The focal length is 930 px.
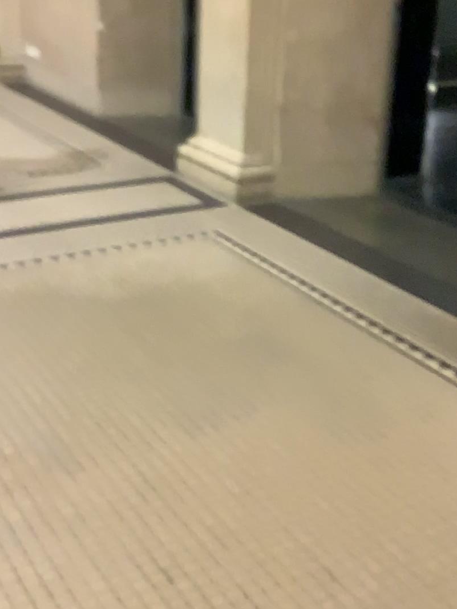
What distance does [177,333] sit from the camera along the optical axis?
3.56 meters

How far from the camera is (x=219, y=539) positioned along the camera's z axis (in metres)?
2.44

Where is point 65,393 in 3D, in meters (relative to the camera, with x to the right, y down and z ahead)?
(-0.53, 0.29, 3.09)

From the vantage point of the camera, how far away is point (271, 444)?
2.84m

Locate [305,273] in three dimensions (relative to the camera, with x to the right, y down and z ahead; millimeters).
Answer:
(345, -139, 4161)

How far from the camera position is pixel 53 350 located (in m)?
3.38

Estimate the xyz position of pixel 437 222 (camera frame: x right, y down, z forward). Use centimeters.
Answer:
(113, -44, 496)

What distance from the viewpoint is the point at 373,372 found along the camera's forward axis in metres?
3.31

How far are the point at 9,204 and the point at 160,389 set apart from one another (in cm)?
203

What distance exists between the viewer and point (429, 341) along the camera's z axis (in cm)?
354

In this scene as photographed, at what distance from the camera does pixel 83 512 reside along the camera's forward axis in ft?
8.26

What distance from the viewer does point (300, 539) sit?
2.45 meters

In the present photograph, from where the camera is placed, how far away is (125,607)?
2206mm
